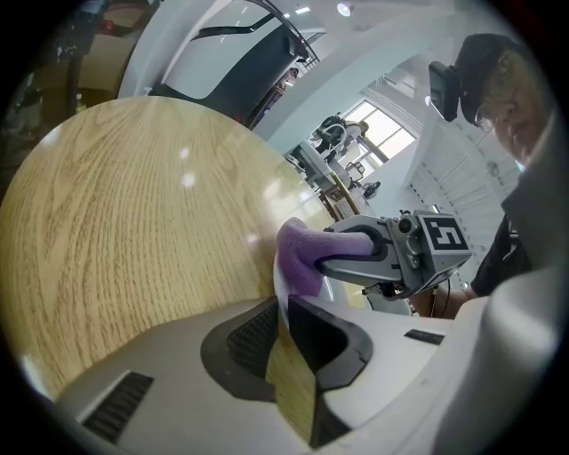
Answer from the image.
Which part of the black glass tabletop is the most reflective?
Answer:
The tabletop is light wood-grained, not black glass.
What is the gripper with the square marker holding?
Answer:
A purple cloth.
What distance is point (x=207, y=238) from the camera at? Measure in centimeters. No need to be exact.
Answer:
about 10 cm
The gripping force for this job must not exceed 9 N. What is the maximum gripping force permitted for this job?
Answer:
9 N.
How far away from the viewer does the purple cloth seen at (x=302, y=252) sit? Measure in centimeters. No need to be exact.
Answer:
about 13 cm
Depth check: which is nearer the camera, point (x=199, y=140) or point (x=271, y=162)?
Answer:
point (x=199, y=140)
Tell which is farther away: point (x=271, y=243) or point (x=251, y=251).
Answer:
point (x=271, y=243)
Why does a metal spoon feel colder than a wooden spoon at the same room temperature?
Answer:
Metal conducts heat away from the hand faster than wood does.
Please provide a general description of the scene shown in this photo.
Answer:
The photo is a tilted, wide-angle view of an indoor space with a large tabletop and a gripper's dark jaws in the foreground. A second gripper bearing a black-and-white marker holds a soft item, and a person wearing dark headgear is visible at the right. A bright window and other equipment appear in the background.
